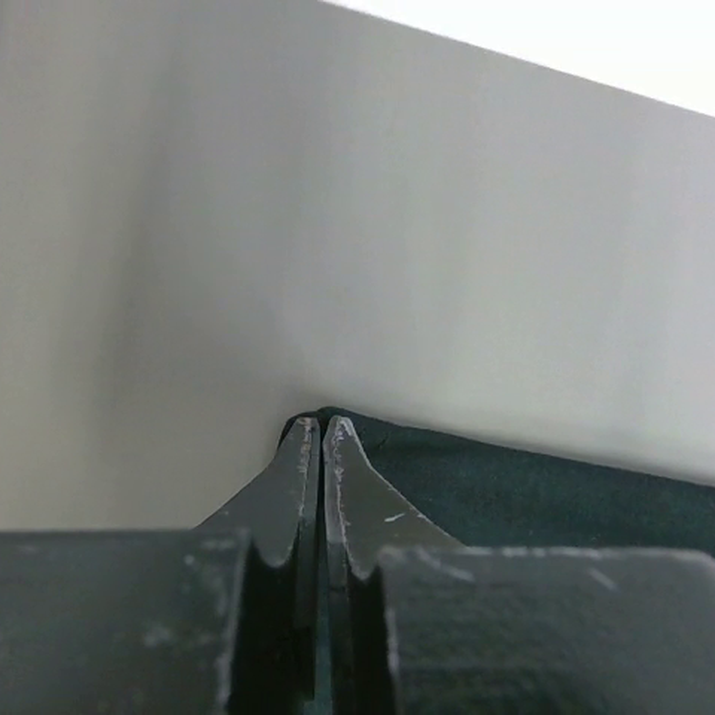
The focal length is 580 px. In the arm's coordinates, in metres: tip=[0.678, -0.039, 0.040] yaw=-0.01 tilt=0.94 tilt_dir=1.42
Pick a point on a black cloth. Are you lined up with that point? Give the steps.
Black cloth: pixel (492, 495)
Where the gripper would land, going straight down: (322, 433)
Offset right in the picture ≈ 0.047 m
Offset up in the picture ≈ -0.018 m
Picture right, in the arm's axes = (cos(yaw), sin(yaw)) = (cos(-0.01), sin(-0.01)) = (1.000, -0.010)
Picture up, in the arm's axes = (-sin(yaw), cos(yaw)) = (0.010, 1.000)
Move = offset right * picture right + offset up * picture up = 0.047 * (1.000, -0.010) + (-0.018) * (0.010, 1.000) = (0.047, -0.018) m
Target = tip + move = (0.678, -0.039) + (0.047, -0.018) = (0.725, -0.057) m
Distance to move = sqrt(0.047^2 + (-0.018)^2) = 0.050 m
Lined up (within 0.02 m)? 0.050 >= 0.02, so no
